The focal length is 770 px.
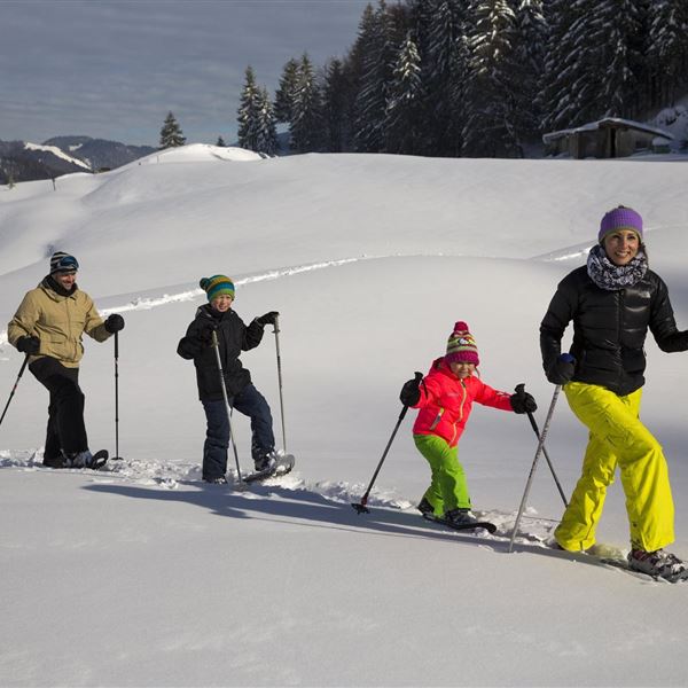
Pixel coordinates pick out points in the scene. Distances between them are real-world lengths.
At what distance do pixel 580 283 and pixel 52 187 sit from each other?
6500 centimetres

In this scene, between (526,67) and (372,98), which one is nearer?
(526,67)

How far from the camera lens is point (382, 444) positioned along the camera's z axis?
8594 mm

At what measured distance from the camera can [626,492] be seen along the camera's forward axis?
4.01 metres

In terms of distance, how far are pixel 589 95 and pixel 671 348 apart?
5418 centimetres

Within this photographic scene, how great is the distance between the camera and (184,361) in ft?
40.4

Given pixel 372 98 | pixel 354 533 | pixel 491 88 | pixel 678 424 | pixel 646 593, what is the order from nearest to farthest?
1. pixel 646 593
2. pixel 354 533
3. pixel 678 424
4. pixel 491 88
5. pixel 372 98

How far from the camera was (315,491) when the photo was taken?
6.30 m

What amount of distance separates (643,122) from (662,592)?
59427 mm

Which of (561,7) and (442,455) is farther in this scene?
(561,7)

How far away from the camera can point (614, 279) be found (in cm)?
418

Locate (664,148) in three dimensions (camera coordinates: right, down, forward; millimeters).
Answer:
(19662, -11994, 47250)

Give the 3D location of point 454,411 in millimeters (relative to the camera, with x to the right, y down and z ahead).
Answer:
(722, 438, 5023)

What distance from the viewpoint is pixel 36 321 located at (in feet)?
23.2

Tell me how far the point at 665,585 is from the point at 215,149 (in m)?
73.9

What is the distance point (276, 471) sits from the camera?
6.77 meters

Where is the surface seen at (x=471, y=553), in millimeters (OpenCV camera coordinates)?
(699, 1144, 4211)

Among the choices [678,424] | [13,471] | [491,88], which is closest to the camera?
[13,471]

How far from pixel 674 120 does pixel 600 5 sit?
30.3ft

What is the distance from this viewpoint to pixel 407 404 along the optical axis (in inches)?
190

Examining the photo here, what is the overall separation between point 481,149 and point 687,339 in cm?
5877

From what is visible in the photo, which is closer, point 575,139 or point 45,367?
point 45,367

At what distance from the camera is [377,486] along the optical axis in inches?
255
